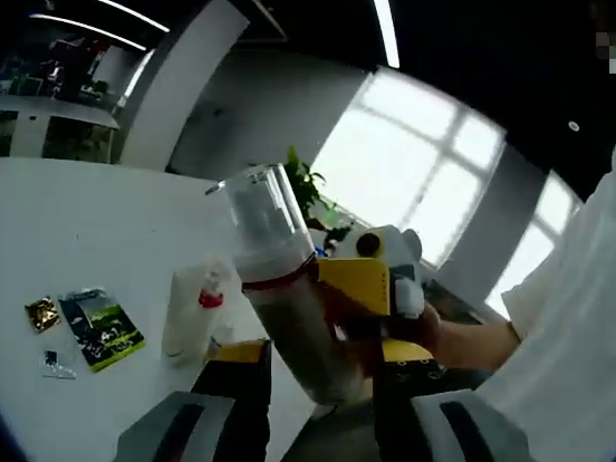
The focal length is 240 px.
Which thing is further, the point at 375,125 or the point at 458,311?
the point at 375,125

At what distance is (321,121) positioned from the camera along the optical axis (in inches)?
96.99

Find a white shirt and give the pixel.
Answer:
(594, 334)

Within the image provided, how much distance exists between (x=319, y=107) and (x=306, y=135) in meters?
0.384

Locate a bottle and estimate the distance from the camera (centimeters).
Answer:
(290, 300), 9.5 centimeters

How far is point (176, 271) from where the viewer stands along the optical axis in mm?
223

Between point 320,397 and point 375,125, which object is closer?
point 320,397

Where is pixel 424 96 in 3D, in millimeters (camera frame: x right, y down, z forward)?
(1284, -1521, 2093)

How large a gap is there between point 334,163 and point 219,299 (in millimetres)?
2336

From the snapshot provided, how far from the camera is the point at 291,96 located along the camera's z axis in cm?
255.0

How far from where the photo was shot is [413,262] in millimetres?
184

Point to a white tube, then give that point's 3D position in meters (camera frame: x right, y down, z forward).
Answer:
(194, 314), at (-0.154, 0.111, 0.279)

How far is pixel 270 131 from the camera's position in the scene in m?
2.630

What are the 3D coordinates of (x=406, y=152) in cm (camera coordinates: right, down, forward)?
(101.4, -82.2, 219.8)

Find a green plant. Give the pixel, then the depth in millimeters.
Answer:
(309, 189), 1081 millimeters

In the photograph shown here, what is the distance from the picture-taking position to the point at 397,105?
2.207 m

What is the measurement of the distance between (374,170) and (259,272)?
2428 mm

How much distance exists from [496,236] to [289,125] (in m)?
2.563

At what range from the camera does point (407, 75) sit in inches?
84.15

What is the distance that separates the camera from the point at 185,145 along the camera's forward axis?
299.0 centimetres

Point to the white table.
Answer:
(36, 222)
